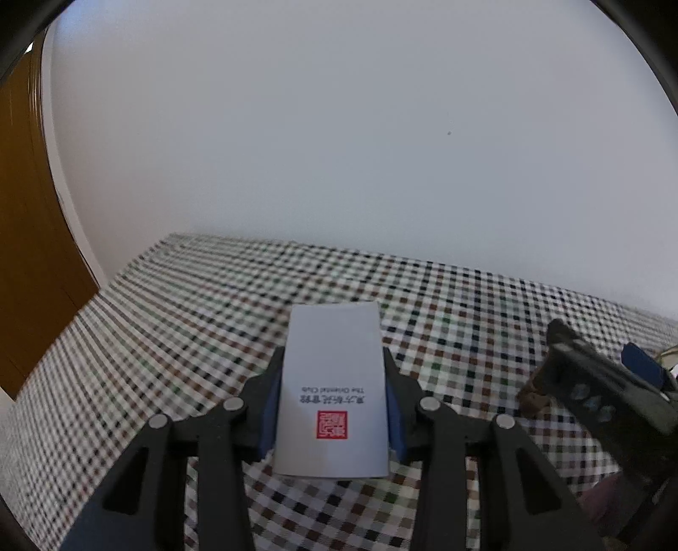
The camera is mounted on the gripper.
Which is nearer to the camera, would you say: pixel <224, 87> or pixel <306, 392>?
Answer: Pixel <306, 392>.
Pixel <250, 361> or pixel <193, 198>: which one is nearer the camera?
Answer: Pixel <250, 361>.
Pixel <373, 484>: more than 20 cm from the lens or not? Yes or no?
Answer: No.
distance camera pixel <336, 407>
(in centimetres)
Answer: 8.5 cm.
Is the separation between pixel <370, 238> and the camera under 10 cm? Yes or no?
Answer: No.
